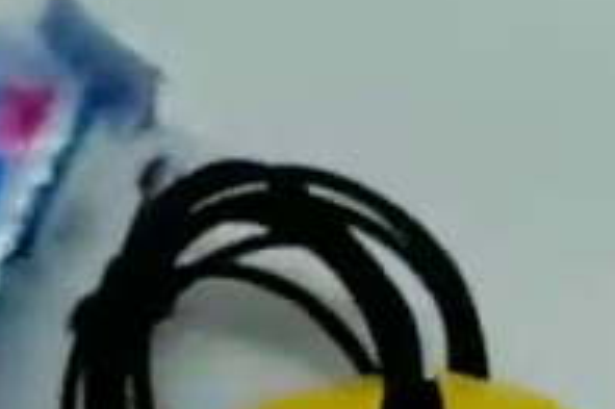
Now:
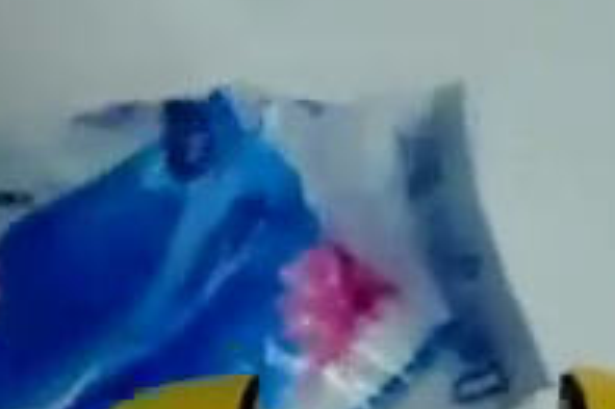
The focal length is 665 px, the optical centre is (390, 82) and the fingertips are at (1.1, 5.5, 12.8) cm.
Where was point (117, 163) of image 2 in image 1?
out of view
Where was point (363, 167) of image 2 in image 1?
[16, 44]
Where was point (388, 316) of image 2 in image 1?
[52, 108]
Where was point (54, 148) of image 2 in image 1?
out of view
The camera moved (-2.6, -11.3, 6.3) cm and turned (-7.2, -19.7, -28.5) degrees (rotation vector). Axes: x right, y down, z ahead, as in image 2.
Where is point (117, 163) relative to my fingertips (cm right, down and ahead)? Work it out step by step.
In image 1: out of view, so can't triangulate
Estimated depth ≈ 19.9 cm
Right of the camera ≈ -8.7 cm
Down from the camera ≈ 2.6 cm
From the fingertips = (right, down, depth) − fingertips = (-8.7, 2.6, 19.9) − (1.1, 5.5, 12.8) = (-9.8, -2.9, 7.1) cm
Would the fingertips close on that exact spot? no
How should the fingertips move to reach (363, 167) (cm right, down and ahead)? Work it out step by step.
In image 1: (16, 44)
Lens distortion: large, but it mostly cancels out here
Corrected for the turn = (16, 44) rotated by (7.2, 19.7, 28.5) degrees = (338, -137)
Shift in y = -137 − 167 = -304 px
Pixels from centre = -137 − 82 = -219 px
Depth = (focal length × move down − pixels from centre × move ahead) / shift = (665 × (-11.3) − (-219) × 6.3) / (-304) = (-7514.5 − (-1379.7)) / (-304) = -6134.8 / (-304) = 20.2 cm
Right of the camera = (x − centre x) × depth / focal length = (363 − 390) × 20.2 / 665 = -0.8 cm
Down from the camera = (y − centre y) × depth / focal length = (167 − 82) × 20.2 / 665 = 2.6 cm
From the fingertips = (right, down, depth) − fingertips = (-0.8, 2.6, 20.2) − (1.1, 5.5, 12.8) = (-1.9, -2.9, 7.4) cm
Would the fingertips close on that exact spot? no
